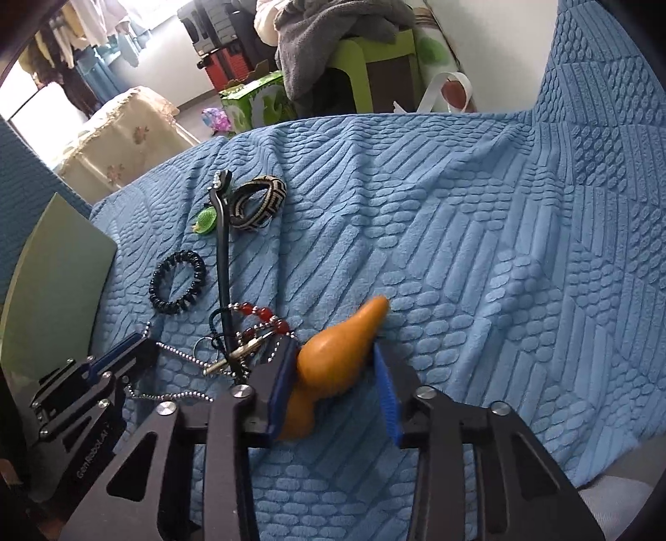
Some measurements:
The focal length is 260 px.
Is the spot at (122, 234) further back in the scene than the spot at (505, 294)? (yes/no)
yes
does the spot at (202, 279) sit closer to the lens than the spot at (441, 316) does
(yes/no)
no
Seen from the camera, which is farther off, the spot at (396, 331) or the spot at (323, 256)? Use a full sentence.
Between the spot at (396, 331) and the spot at (323, 256), the one lying at greater depth is the spot at (323, 256).
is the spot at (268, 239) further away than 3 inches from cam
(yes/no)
yes
